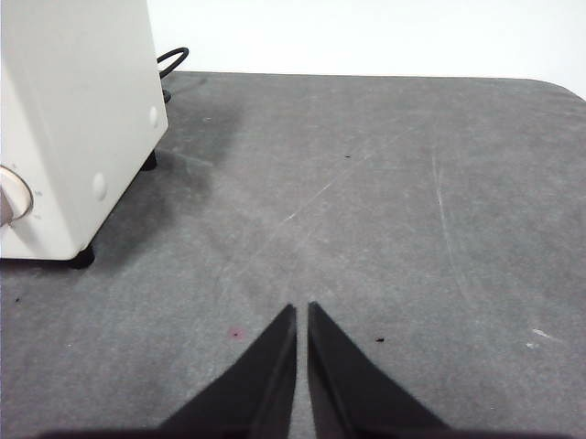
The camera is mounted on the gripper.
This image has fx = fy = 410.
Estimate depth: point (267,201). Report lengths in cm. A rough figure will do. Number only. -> 37
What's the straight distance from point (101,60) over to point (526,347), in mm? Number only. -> 325
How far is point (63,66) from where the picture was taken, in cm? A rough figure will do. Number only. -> 23
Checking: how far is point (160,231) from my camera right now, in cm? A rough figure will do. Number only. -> 33
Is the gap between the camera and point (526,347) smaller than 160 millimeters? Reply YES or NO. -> NO.
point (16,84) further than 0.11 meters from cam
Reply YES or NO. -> YES.
